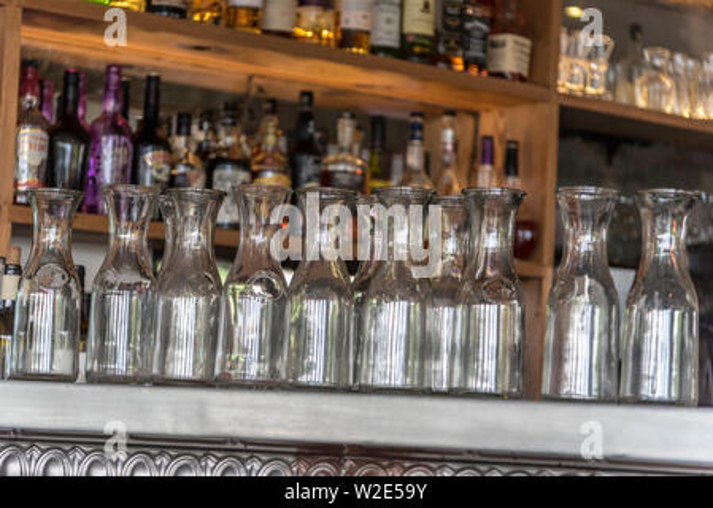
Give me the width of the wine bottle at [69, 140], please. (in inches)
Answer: It's about 3.3 inches across.
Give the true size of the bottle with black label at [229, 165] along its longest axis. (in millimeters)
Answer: It's 259 millimeters long.
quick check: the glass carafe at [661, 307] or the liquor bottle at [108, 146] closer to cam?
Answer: The glass carafe, I think.
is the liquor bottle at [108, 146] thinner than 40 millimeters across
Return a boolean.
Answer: False
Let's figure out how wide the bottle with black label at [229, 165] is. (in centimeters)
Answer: 8.3 centimeters wide.
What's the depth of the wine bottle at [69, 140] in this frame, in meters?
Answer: Looks like 3.740 meters.
